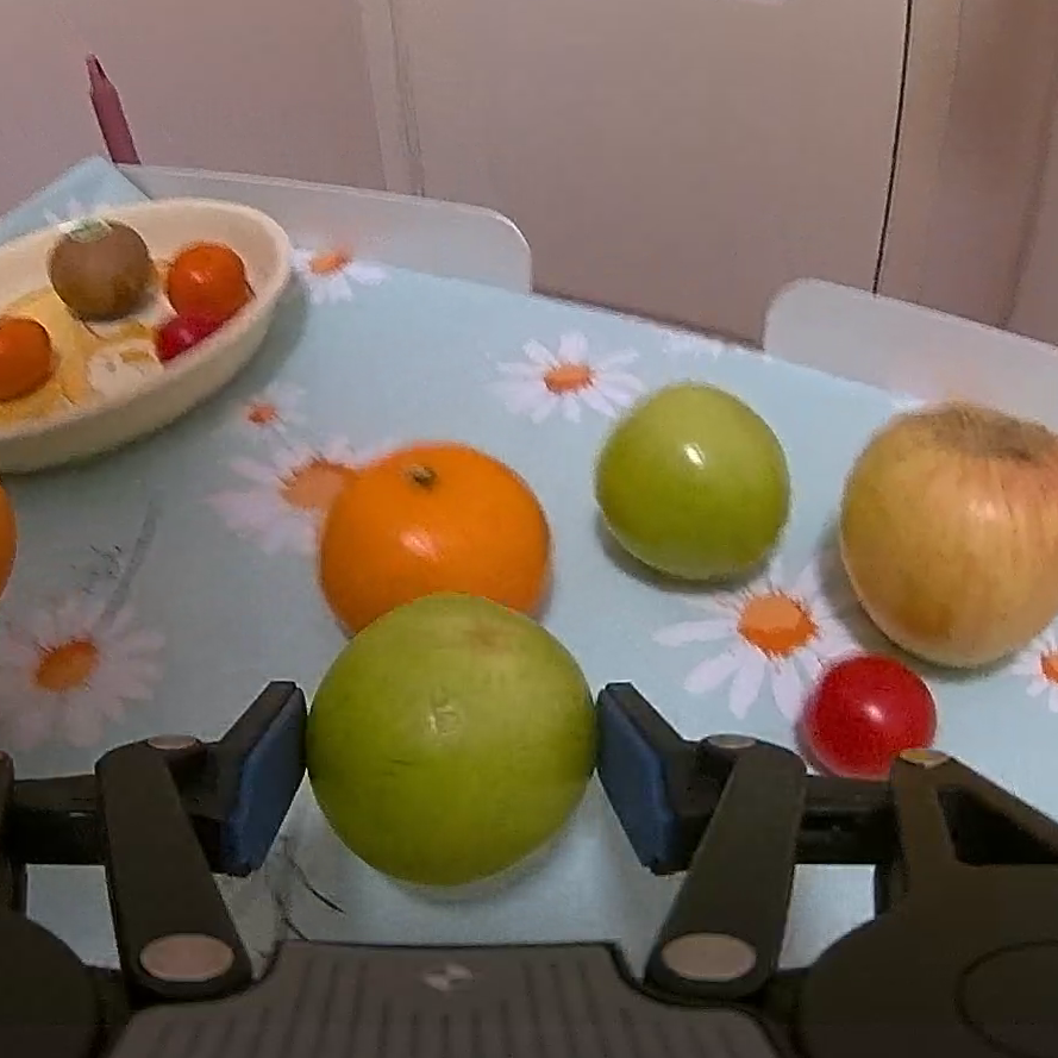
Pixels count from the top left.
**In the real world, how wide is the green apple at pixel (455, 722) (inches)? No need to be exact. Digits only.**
2

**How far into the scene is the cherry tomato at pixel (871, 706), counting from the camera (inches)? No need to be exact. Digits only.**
7

